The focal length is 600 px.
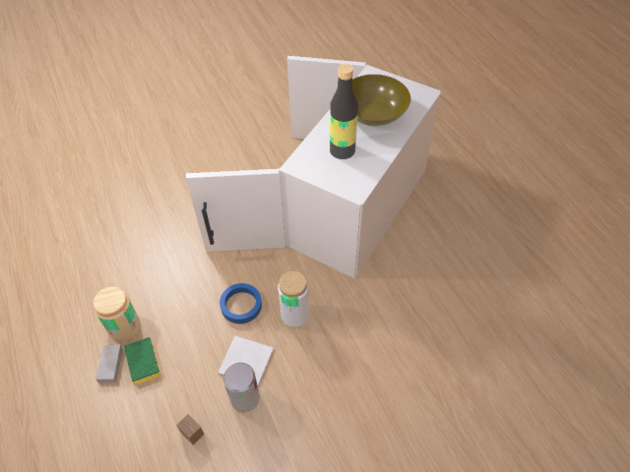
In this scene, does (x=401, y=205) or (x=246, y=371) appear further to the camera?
(x=401, y=205)

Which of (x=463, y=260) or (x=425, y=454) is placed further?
(x=463, y=260)

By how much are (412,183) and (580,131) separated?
1.944 feet

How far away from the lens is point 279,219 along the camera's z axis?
1.479m

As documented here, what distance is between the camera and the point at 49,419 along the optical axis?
1.310 metres

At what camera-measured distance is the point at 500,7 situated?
222.0 cm

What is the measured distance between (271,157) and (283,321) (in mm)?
555

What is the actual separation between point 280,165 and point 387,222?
1.258ft

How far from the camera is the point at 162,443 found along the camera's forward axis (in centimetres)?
127.6

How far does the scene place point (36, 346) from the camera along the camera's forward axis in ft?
4.641

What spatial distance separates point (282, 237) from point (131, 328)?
42.9cm

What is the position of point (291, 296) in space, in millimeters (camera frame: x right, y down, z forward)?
(-51, 134, 1323)

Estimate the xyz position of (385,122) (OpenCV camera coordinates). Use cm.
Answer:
(16.2, -26.1, 137.5)

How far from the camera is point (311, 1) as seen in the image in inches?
88.74

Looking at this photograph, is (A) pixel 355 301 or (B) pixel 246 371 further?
(A) pixel 355 301

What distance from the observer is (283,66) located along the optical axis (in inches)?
79.79

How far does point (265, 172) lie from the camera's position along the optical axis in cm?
134.4
